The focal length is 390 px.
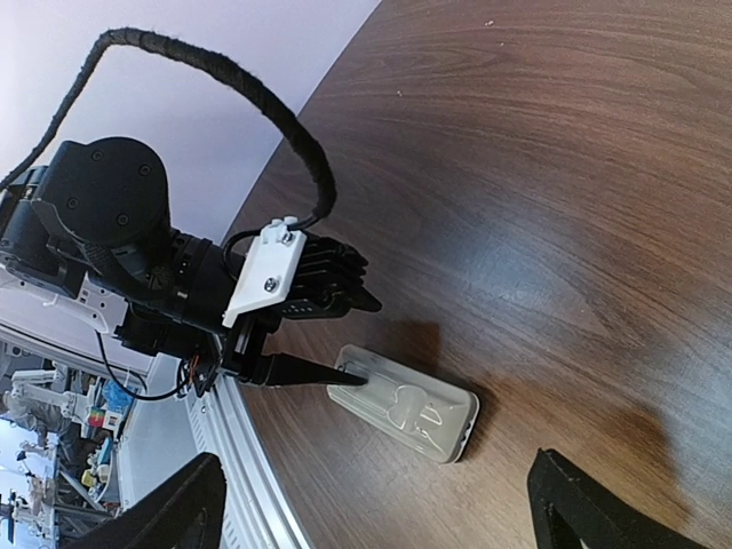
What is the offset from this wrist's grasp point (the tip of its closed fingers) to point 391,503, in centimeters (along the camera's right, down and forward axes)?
(1.3, 10.9, 15.0)

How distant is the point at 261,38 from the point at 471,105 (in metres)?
0.49

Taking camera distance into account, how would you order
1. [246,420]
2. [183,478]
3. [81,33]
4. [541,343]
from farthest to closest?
[81,33], [246,420], [541,343], [183,478]

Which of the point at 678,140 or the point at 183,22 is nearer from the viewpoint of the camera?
the point at 678,140

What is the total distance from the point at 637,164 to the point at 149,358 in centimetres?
88.5

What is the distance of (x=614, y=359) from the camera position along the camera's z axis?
0.590 feet

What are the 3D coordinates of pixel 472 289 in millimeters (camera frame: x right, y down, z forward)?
(71, 12, 267)

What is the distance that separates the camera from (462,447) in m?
0.22

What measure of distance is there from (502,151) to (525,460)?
0.749 feet

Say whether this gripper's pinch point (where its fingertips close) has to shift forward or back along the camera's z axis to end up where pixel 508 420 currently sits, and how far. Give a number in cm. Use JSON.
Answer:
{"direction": "forward", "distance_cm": 12.0}

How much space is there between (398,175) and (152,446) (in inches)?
25.65

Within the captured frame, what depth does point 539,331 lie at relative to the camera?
0.22 meters

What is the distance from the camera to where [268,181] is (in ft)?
2.05

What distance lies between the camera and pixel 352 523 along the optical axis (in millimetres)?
256

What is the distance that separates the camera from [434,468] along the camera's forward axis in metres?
0.23

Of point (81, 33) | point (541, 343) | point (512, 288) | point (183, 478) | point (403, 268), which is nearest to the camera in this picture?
point (183, 478)

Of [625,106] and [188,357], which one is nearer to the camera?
[625,106]

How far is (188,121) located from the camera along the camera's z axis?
60.7cm

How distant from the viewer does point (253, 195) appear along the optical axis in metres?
0.65

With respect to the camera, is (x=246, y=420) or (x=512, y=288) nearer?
(x=512, y=288)

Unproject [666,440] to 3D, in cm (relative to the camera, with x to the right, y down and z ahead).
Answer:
(14.8, 8.5, 14.3)

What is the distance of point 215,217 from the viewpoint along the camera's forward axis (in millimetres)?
699

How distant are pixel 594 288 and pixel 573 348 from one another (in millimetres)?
37

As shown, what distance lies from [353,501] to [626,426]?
0.20 meters

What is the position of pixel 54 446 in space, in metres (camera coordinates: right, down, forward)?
(-2.663, 1.464, 2.266)

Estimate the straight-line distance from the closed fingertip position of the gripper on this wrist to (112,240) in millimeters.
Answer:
144

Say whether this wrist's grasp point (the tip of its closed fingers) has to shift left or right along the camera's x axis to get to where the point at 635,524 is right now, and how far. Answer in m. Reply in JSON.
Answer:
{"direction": "right", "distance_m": 0.048}
